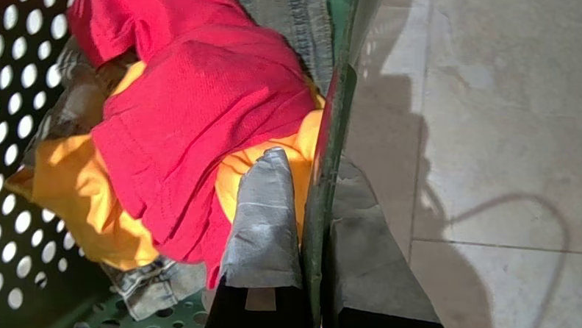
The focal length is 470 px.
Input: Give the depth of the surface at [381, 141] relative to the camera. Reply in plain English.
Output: It's roughly 732 mm from the lens.
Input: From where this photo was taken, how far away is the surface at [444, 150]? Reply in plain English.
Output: Looks like 726 mm.
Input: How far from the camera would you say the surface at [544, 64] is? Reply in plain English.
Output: Close to 715 mm.
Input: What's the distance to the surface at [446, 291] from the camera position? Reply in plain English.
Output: Roughly 728 mm from the viewpoint.
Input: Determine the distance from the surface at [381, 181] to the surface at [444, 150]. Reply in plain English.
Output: The distance is about 104 mm.
